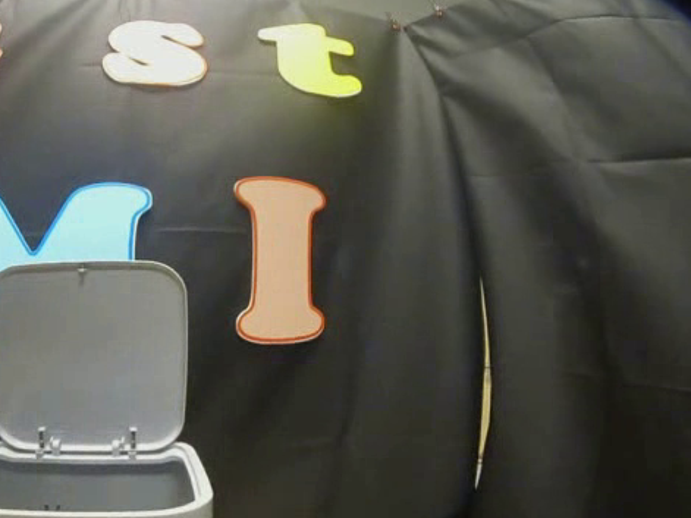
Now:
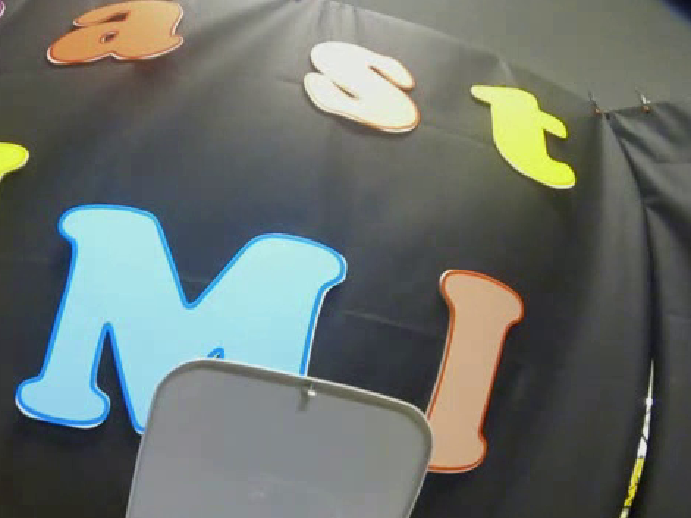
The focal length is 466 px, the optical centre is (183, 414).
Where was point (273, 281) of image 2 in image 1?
[94, 219]
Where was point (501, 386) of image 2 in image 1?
[320, 264]
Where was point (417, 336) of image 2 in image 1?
[228, 236]
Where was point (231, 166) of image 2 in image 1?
[47, 143]
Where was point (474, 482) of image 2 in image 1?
[322, 350]
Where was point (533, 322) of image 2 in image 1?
[339, 207]
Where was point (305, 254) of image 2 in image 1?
[116, 194]
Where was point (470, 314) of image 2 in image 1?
[270, 210]
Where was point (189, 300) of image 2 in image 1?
[33, 249]
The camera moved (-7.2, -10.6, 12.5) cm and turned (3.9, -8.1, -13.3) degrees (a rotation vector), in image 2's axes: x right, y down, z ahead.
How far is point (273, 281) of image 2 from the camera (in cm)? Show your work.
In image 1: (94, 219)
Lens distortion: too large to triangulate
Depth ≈ 49.9 cm
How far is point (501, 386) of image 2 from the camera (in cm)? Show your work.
In image 1: (320, 264)
Lens distortion: too large to triangulate
Depth ≈ 52.3 cm
